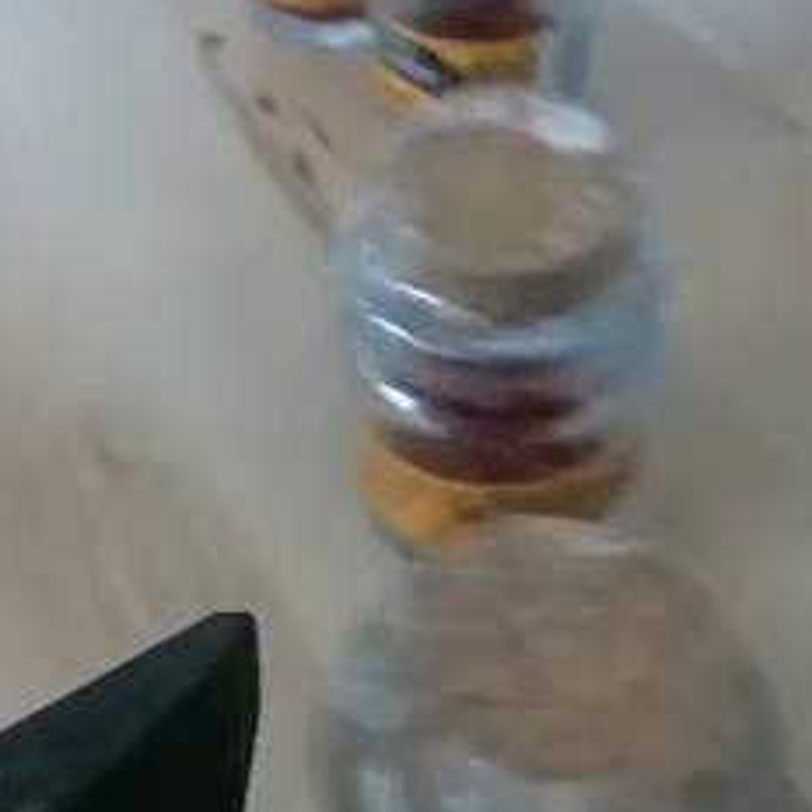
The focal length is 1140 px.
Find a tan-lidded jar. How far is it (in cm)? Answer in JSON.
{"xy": [498, 253], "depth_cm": 12.2}
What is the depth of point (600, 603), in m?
0.115
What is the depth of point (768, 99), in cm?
22.8
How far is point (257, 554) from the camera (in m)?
0.168
